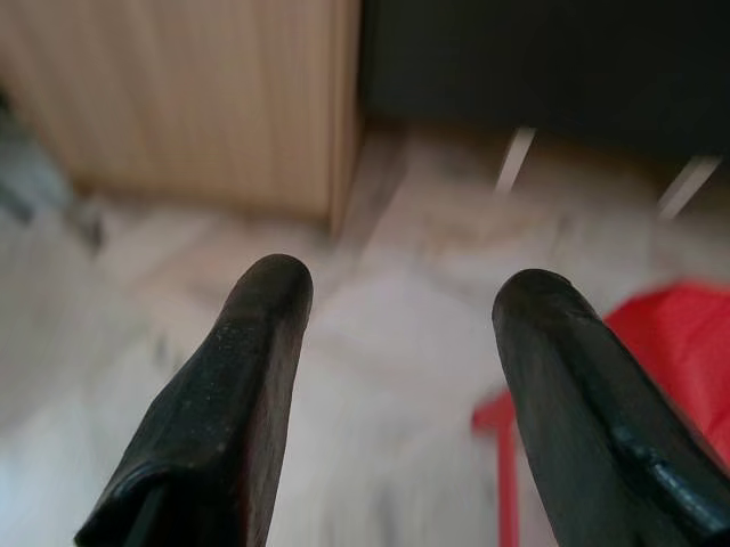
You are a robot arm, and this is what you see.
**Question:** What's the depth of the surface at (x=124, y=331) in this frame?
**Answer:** 83.6 cm

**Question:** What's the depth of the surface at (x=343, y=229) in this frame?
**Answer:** 101.6 cm

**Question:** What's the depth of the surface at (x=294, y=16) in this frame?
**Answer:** 62.9 cm

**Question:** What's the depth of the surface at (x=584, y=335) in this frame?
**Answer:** 7.4 cm

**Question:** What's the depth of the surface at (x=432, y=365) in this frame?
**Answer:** 84.5 cm

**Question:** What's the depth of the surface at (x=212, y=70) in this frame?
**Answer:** 71.4 cm

